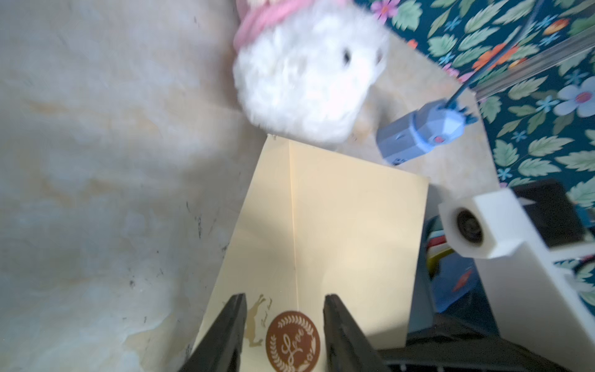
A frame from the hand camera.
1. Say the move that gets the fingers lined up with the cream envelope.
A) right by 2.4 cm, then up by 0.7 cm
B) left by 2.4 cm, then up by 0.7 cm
A
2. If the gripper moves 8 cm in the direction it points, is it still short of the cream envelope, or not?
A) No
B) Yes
A
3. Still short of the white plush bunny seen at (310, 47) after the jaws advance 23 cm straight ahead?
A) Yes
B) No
B
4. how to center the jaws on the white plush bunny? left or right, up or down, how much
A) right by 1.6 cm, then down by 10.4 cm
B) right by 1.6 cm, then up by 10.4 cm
B
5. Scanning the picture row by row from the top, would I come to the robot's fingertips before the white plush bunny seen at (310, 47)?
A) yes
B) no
B
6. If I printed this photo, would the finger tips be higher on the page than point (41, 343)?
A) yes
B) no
A
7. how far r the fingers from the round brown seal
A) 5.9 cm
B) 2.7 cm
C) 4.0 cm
B
